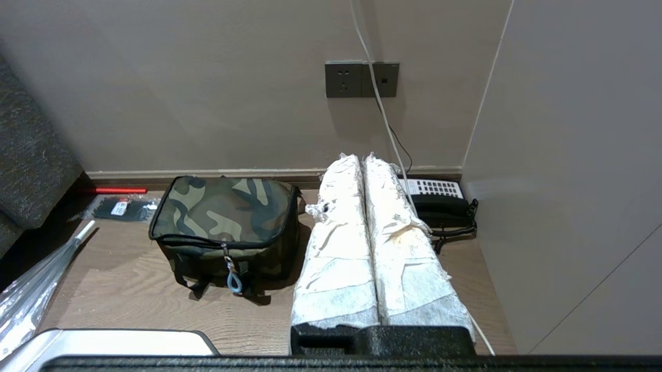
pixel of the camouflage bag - <225, 212>
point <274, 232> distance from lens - 742 mm
